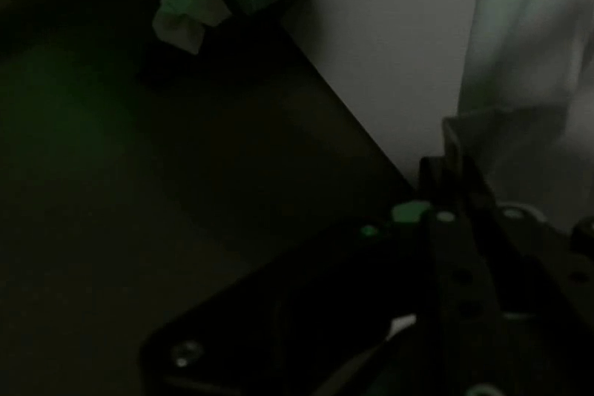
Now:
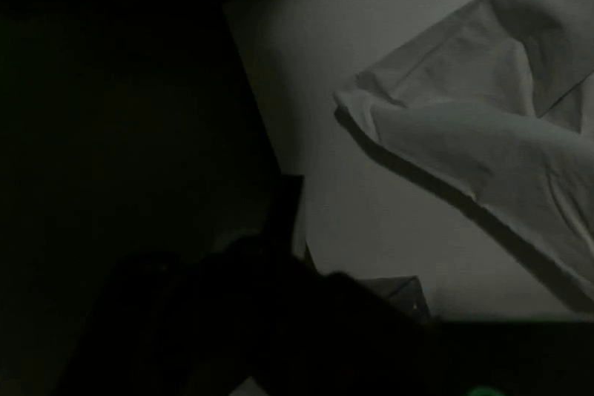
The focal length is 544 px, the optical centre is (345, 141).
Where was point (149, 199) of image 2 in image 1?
[280, 173]
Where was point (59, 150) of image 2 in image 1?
[217, 161]
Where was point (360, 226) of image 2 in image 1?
[428, 144]
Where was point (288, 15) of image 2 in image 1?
[326, 15]
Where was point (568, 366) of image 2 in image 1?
on the gripper
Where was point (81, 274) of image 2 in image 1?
[259, 230]
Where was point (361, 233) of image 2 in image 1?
[431, 149]
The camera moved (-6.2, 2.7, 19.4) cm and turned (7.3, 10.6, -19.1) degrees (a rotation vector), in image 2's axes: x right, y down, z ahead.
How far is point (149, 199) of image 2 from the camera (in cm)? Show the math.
Match in image 1: (280, 173)
Lens distortion: small
Without the rotation = (280, 173) rotated by (-7.3, -10.6, 19.1) degrees = (155, 203)
Disparity in x = 155 − 149 = 6 px, too small to triangulate
Depth by eye ≈ 49.0 cm
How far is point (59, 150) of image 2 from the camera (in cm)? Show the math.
Match in image 1: (217, 161)
Lens distortion: small
Without the rotation = (217, 161) rotated by (-7.3, -10.6, 19.1) degrees = (93, 170)
Disparity in x = 93 − 59 = 34 px
Pixels from centre = 93 − 345 = -252 px
Depth = (focal length × move right − pixels from centre × move ahead) ÷ disparity = (544 × (-6.2) − (-252) × 19.4) ÷ 34 = (-3372.8 − (-4888.8)) ÷ 34 = 1516 ÷ 34 = 44.6 cm
